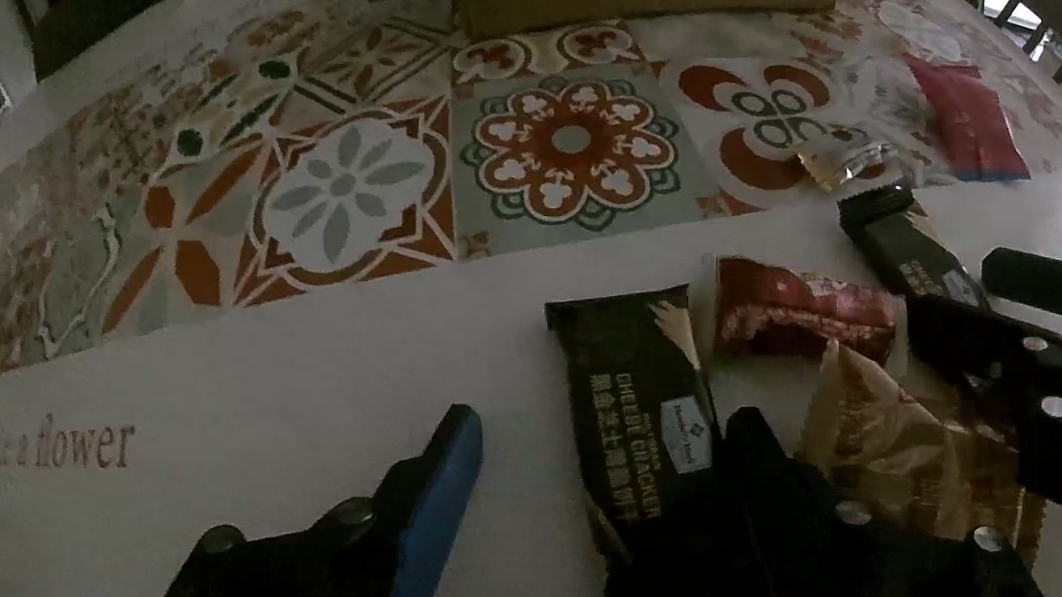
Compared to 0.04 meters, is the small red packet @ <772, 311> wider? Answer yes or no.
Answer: No
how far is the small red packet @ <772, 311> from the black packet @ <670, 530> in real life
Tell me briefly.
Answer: Going straight from the black packet @ <670, 530> to the small red packet @ <772, 311> covers 0.059 meters.
